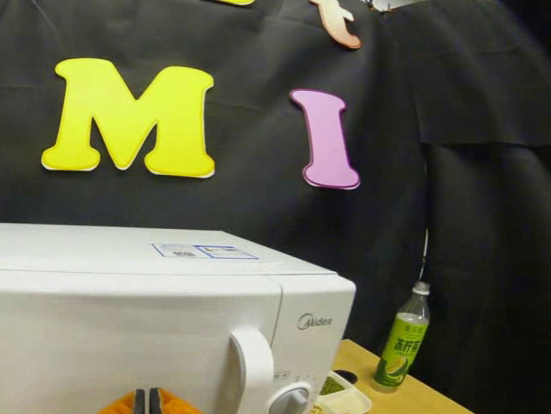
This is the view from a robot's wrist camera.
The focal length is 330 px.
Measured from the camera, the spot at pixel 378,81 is 91.5 cm away.
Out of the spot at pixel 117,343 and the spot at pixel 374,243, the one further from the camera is the spot at pixel 374,243.
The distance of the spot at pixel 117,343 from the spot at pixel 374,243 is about 76.2 cm.
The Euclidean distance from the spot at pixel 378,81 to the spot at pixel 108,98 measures 78.9 cm.
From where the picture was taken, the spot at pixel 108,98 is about 53.8 cm away.
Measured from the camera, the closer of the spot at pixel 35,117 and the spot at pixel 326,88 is the spot at pixel 35,117.
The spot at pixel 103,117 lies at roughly 53.1 cm from the camera.
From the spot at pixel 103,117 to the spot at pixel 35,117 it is 13.4 cm.
